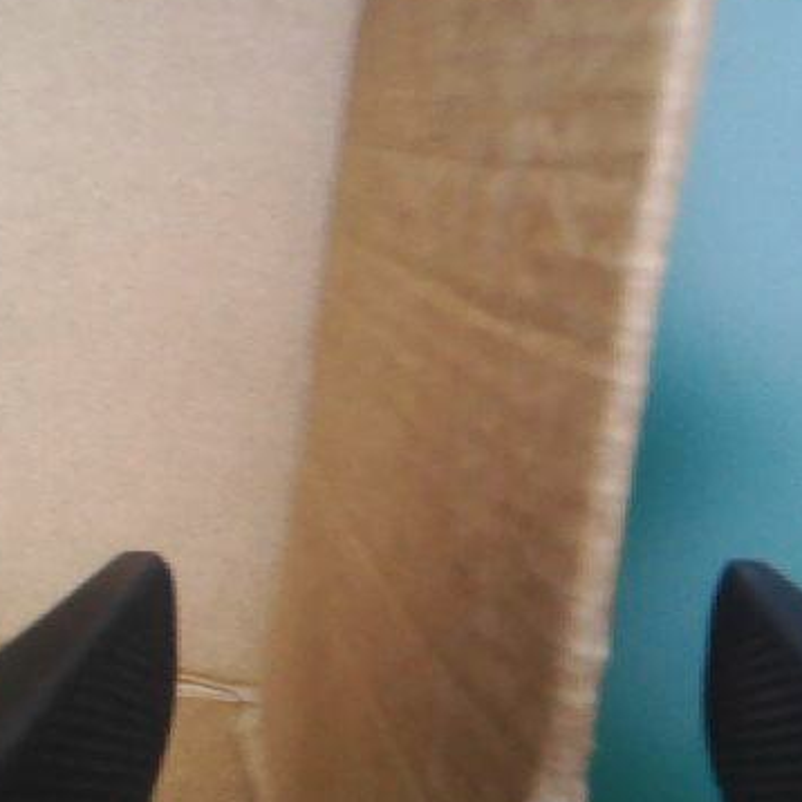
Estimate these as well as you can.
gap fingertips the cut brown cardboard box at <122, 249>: 4.1 in
